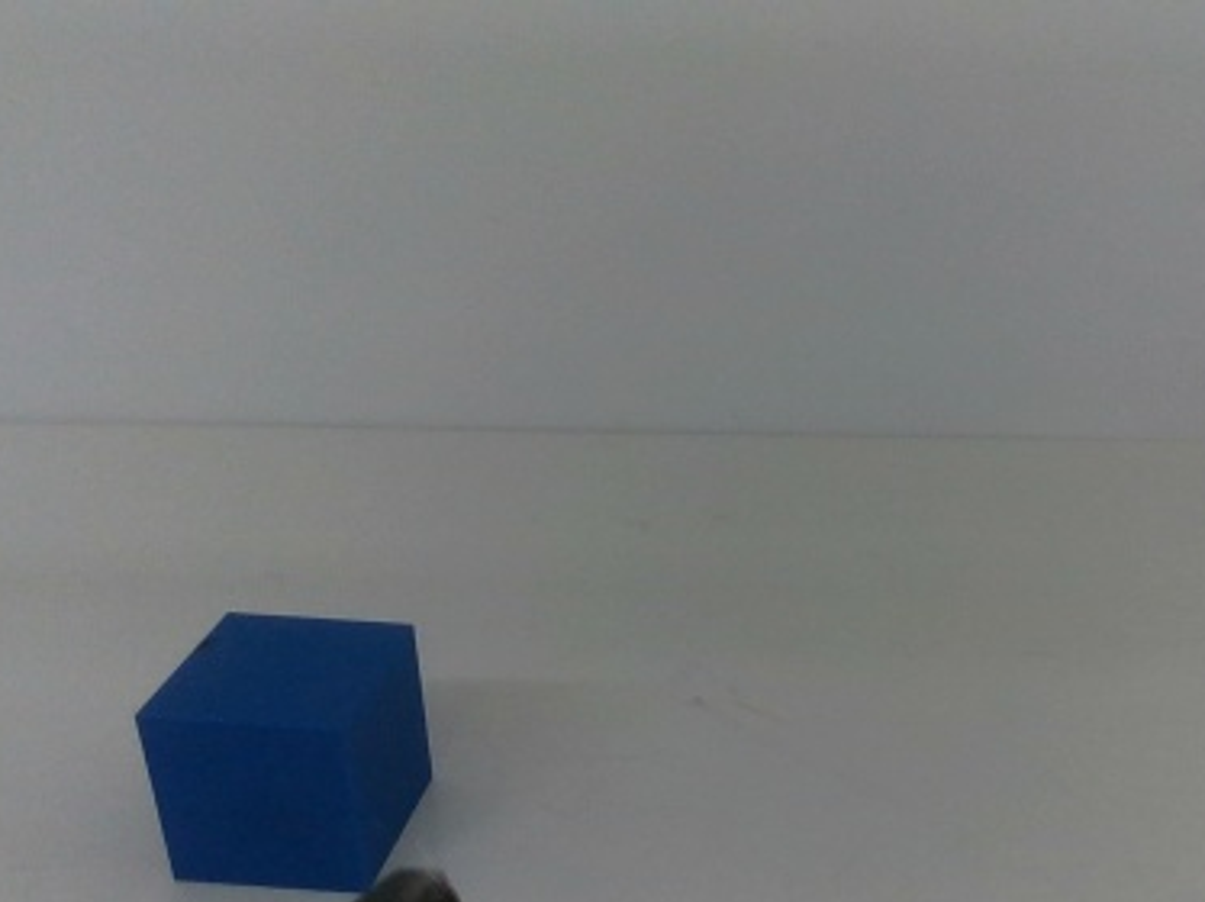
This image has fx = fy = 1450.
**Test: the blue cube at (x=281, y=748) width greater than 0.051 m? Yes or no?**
Yes

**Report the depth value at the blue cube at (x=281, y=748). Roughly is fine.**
0.35 m

